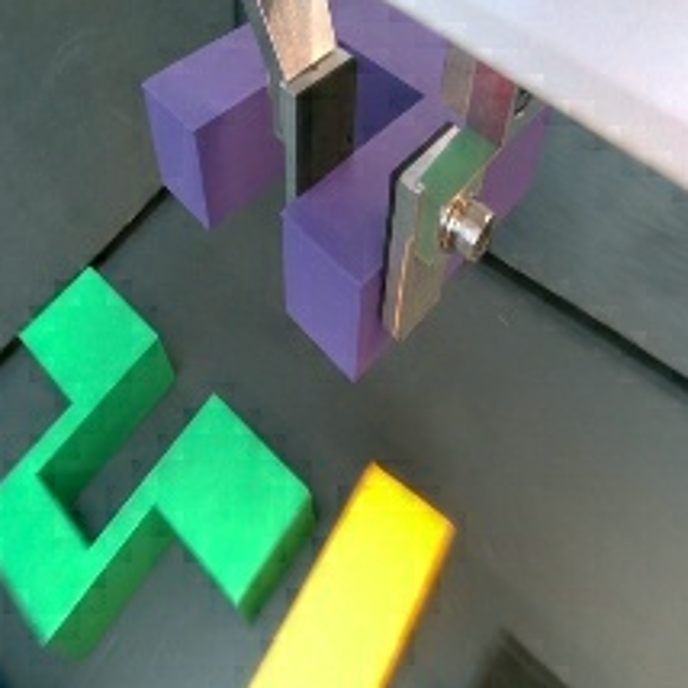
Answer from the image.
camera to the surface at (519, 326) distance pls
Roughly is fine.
0.28 meters

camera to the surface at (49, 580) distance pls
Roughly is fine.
0.20 meters

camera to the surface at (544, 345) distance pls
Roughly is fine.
0.28 meters

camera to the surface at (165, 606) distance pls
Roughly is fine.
0.22 meters

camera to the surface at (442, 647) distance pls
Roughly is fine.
0.21 meters

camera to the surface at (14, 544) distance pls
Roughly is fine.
0.20 meters

